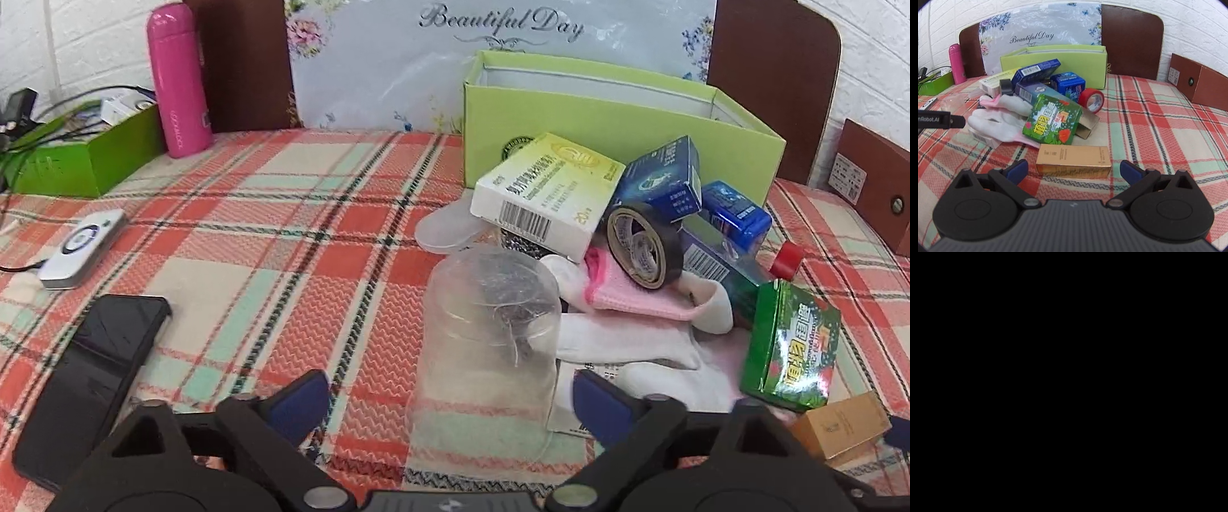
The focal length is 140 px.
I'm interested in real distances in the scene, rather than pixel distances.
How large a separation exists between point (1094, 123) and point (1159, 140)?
0.111 m

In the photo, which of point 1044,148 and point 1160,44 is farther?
point 1160,44

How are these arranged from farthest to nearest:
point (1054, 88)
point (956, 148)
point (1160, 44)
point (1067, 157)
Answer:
point (1160, 44) → point (1054, 88) → point (956, 148) → point (1067, 157)

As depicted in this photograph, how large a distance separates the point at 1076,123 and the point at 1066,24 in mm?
374

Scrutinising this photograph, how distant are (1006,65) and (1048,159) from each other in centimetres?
30.4

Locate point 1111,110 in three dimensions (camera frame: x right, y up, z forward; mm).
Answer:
(74, 29, 271)

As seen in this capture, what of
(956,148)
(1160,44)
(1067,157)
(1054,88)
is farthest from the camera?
(1160,44)

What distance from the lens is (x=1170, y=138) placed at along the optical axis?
0.203m

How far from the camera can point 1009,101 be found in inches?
7.40

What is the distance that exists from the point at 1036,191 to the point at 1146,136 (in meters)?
0.177

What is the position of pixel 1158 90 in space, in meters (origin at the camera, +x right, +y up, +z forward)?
(0.238, 0.098, 0.342)

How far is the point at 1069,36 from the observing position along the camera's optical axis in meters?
0.399

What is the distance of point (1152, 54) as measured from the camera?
38.4 cm

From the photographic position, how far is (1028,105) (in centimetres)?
21.4

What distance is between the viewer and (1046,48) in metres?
0.428

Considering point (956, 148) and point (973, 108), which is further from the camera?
point (973, 108)

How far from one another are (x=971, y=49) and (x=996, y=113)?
1.751 ft

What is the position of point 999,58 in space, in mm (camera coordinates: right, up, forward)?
(-292, 263, 473)

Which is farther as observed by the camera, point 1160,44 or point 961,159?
point 1160,44

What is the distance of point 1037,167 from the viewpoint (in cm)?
14.9

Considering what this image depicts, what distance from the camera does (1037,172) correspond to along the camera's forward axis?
0.506ft

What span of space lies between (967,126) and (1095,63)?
29.9cm

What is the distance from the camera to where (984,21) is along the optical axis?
38.1 cm
